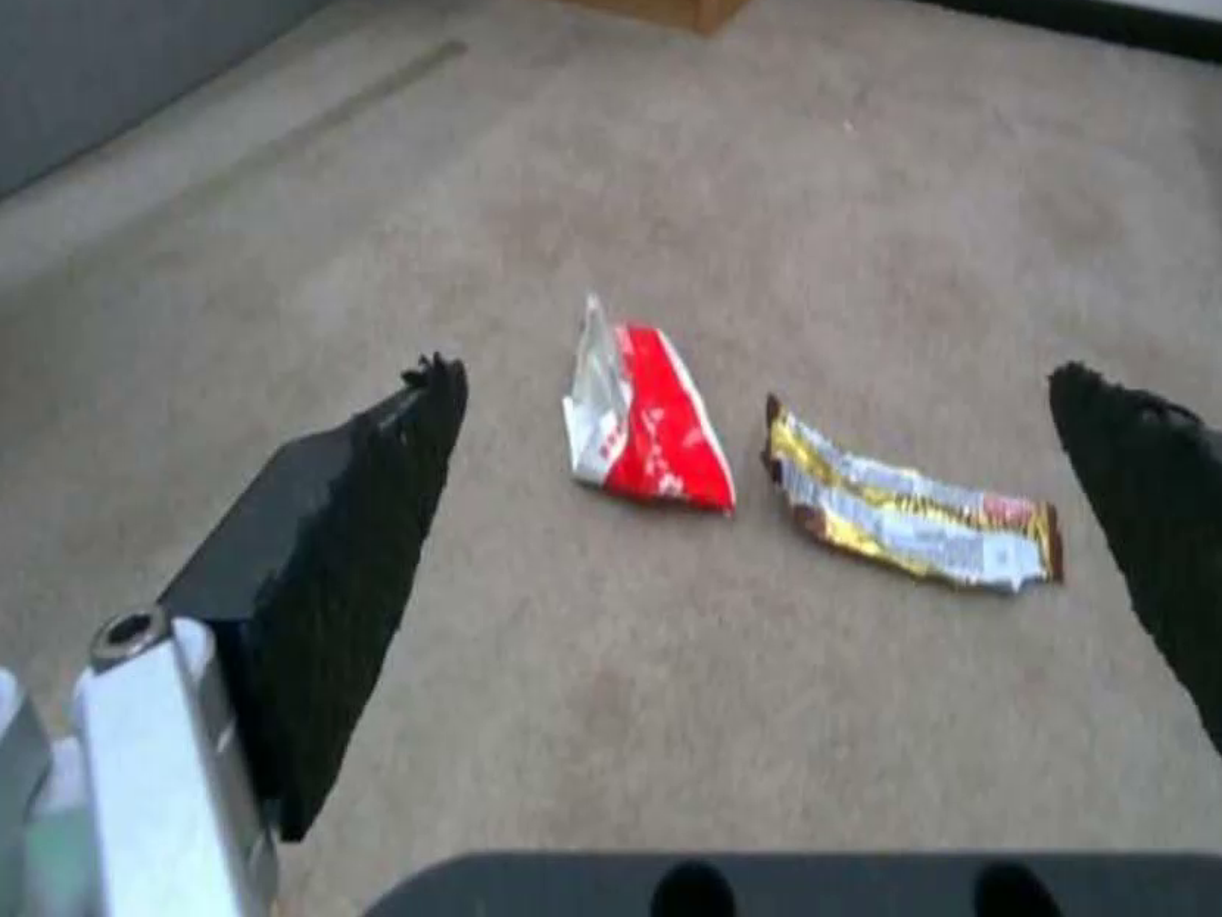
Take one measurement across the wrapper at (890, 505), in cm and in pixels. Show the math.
Actual size ≈ 19.5 cm
Opposite edges: (764, 456), (1062, 572)
Size in the image = sqrt((1062 - 764)^2 + (572 - 456)^2) = 320 px
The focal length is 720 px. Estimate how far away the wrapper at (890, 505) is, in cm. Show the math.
Depth = focal length * actual size / size in the image = 720 * 19.5 / 320 = 43.9 cm
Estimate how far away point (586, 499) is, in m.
0.47
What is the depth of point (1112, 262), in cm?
70.4
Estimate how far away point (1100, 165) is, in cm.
84.8
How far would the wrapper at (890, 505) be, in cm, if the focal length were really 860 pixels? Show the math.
Depth = focal length * actual size / size in the image = 860 * 19.5 / 320 = 52.4 cm
